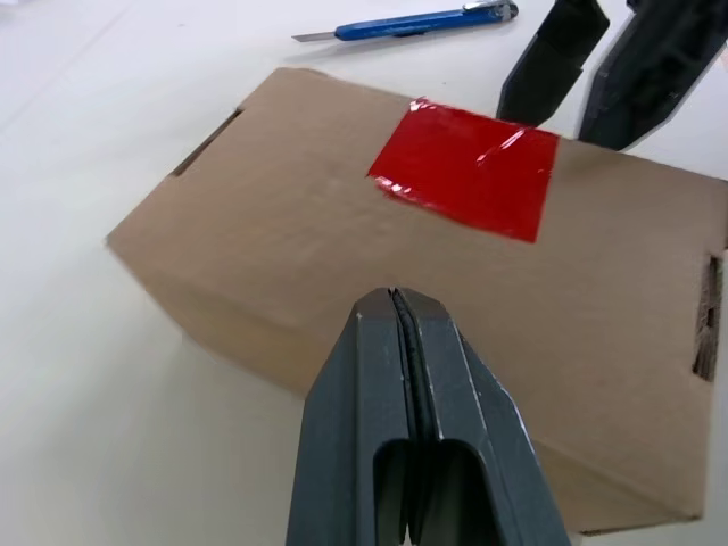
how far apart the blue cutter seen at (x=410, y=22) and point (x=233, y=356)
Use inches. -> 8.6 in.
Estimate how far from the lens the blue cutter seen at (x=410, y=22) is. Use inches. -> 10.1 in.
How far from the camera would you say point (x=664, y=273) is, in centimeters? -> 10.2 cm.
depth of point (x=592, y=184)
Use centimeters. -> 11.7 cm.
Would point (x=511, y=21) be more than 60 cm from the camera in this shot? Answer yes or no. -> No.
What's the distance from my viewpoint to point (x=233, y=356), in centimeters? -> 14.0 cm.
